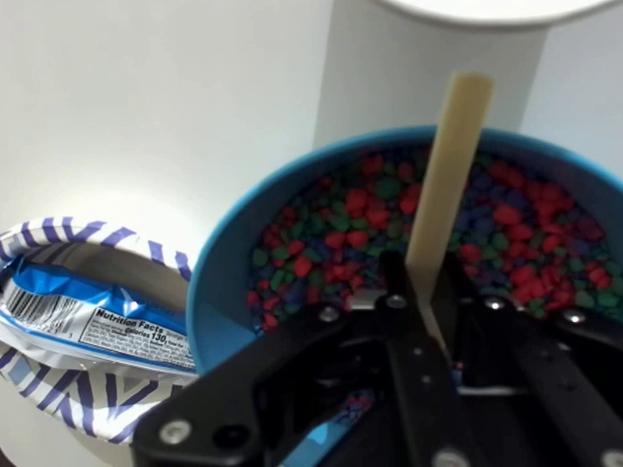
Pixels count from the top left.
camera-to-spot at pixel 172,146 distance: 8.5 inches.
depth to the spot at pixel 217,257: 6.6 inches.
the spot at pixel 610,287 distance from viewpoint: 6.7 inches.
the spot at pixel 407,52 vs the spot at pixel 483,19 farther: The spot at pixel 407,52.
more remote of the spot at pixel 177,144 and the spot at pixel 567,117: The spot at pixel 177,144.
